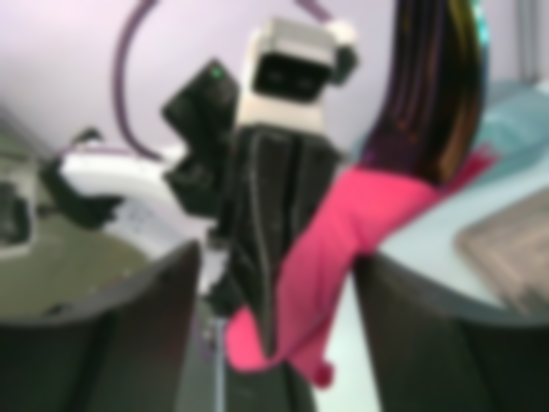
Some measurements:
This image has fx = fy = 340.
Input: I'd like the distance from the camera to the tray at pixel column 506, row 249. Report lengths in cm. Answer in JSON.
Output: {"result_cm": 52}
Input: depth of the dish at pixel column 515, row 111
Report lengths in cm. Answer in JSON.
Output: {"result_cm": 67}
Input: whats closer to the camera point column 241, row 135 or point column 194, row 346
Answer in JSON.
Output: {"result": "point column 194, row 346"}
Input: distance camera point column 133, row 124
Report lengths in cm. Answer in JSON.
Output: {"result_cm": 72}
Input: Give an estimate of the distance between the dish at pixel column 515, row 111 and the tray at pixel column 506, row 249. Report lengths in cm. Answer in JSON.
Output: {"result_cm": 33}
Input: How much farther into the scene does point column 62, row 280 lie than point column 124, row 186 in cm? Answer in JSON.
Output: {"result_cm": 190}
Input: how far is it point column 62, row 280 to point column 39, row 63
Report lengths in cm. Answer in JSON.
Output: {"result_cm": 212}
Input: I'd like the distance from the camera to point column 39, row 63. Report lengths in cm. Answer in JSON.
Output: {"result_cm": 63}
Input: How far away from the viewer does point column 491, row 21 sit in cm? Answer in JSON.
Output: {"result_cm": 69}
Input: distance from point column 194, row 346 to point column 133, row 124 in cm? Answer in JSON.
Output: {"result_cm": 73}
